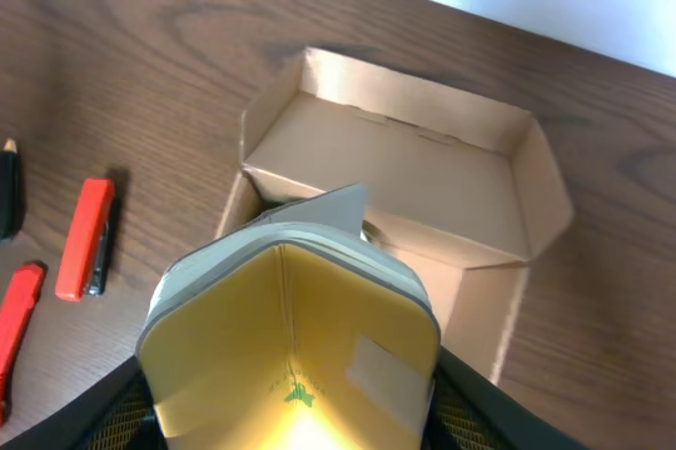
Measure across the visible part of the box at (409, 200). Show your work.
Physical size ~ 20.8 cm
Endpoints: (242, 123), (533, 257)
Size in pixels = sqrt((533 - 242)**2 + (257 - 123)**2) = 320 px
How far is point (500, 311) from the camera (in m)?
0.259
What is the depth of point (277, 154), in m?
0.288
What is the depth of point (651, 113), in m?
0.361
